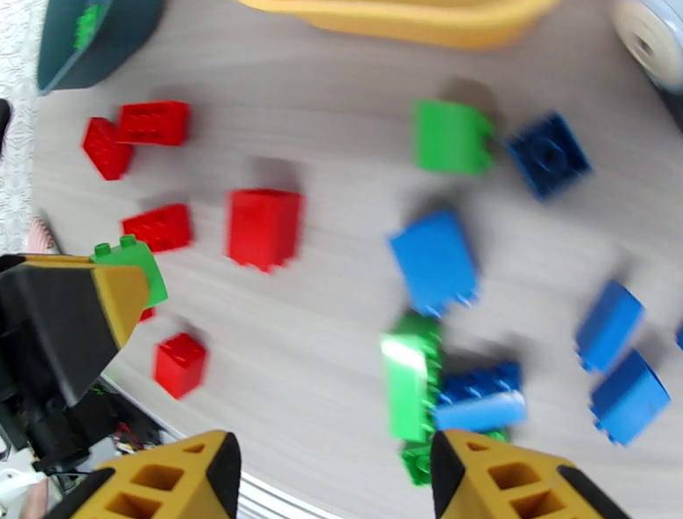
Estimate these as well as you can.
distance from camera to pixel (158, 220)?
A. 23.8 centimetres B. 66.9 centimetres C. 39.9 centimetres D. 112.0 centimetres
A
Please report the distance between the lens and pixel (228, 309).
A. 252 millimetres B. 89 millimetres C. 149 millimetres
A
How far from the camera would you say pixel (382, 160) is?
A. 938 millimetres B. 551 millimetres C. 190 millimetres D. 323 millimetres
C
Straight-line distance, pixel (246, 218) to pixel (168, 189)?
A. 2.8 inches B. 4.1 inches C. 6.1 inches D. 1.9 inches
B
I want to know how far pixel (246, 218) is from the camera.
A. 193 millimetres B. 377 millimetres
A
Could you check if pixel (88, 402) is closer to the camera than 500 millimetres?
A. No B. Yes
B
